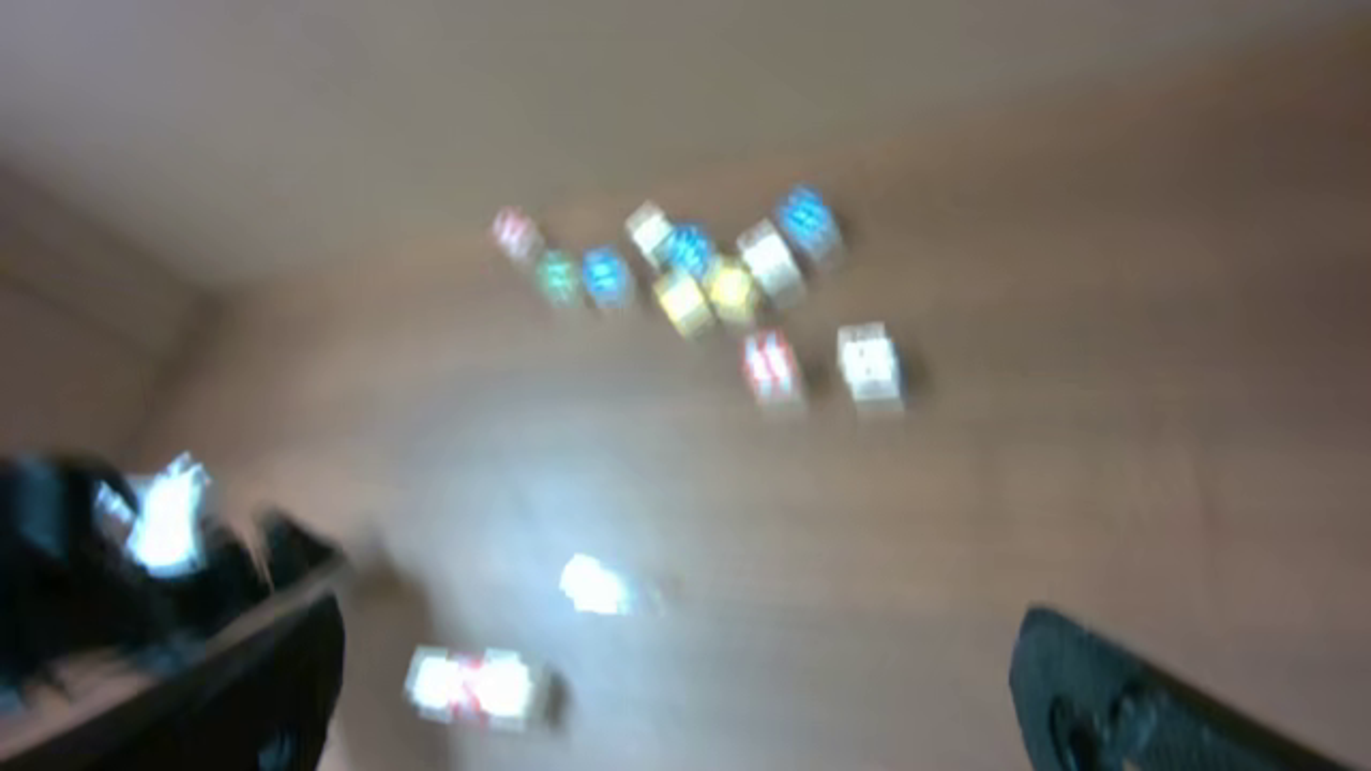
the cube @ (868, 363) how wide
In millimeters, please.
36 millimetres
